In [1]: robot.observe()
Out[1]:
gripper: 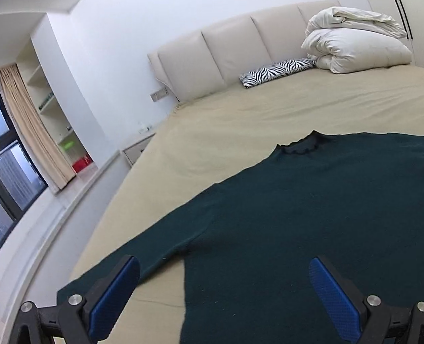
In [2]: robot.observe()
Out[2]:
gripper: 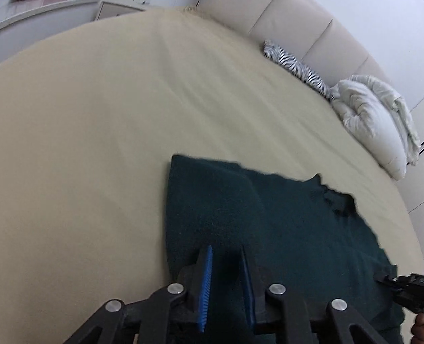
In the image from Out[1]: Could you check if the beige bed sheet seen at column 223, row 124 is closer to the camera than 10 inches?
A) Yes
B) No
B
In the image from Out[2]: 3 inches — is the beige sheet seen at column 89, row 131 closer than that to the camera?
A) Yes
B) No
B
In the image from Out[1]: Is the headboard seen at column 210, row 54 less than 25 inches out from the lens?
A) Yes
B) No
B
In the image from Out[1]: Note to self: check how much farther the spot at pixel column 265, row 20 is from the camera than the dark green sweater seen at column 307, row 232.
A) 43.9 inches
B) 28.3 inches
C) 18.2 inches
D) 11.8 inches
A
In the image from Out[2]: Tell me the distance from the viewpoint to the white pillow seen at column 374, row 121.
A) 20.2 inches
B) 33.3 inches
B
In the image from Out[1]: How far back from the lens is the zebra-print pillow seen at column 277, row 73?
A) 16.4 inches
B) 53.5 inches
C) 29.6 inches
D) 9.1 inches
B
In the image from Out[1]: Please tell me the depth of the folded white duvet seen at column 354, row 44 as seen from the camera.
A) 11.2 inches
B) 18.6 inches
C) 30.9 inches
C
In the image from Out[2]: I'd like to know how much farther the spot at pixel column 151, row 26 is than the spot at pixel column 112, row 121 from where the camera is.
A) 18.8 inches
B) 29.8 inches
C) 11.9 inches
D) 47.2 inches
C
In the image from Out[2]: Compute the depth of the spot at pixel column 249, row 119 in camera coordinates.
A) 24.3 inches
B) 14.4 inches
B
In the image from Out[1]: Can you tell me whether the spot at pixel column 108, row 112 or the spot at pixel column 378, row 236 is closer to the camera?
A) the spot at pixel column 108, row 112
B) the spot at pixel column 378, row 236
B
